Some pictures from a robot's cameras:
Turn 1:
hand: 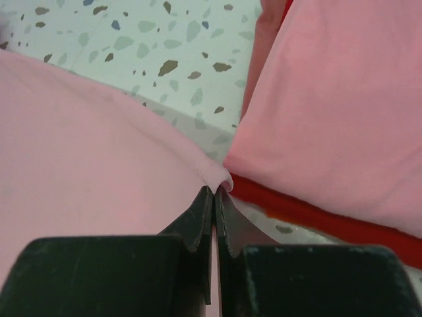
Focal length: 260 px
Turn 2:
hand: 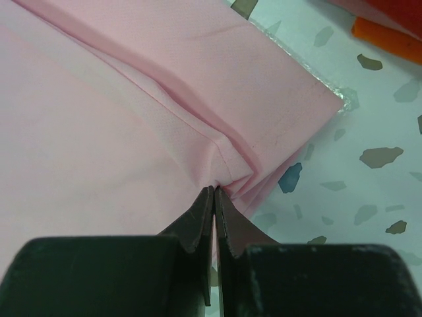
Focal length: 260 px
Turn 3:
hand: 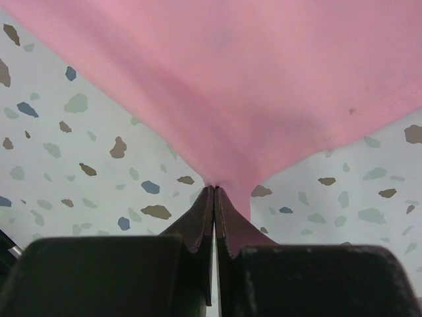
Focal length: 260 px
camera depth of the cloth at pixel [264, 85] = 16.8cm
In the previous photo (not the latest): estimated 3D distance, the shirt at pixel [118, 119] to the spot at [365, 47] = 15.3cm
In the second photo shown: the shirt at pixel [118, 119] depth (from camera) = 17.5cm
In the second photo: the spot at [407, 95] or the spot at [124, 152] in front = the spot at [407, 95]
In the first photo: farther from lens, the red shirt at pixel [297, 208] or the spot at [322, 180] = the red shirt at pixel [297, 208]
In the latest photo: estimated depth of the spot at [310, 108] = 17.3cm
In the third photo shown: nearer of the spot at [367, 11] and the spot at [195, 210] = the spot at [195, 210]
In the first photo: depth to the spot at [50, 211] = 26.1cm
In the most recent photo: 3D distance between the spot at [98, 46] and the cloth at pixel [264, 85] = 10.9cm
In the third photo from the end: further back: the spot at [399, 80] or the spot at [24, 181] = the spot at [24, 181]
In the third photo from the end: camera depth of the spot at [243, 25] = 27.5cm
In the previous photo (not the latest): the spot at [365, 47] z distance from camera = 13.7cm
